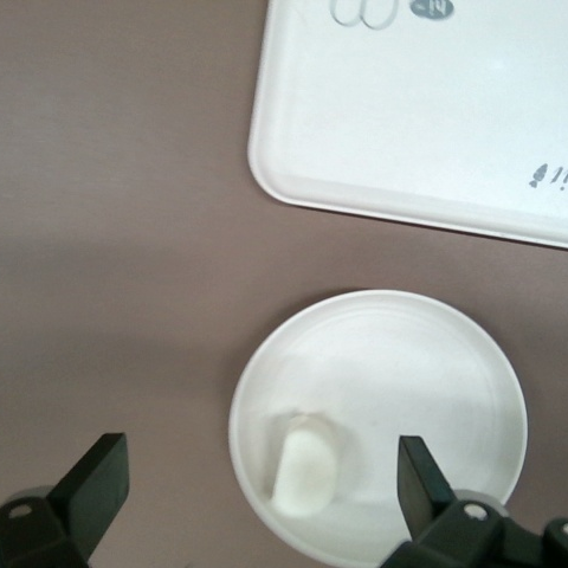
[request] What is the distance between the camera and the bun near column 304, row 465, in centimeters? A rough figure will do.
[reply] About 31 centimeters.
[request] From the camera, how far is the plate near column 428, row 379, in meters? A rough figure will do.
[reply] Somewhere near 0.32 meters.
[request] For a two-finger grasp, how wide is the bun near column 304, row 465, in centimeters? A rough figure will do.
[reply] About 4 centimeters across.
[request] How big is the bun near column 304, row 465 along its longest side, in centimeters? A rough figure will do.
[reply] I'd put the bun near column 304, row 465 at 7 centimeters.
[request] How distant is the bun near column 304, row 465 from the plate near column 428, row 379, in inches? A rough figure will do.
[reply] Just about 4 inches.
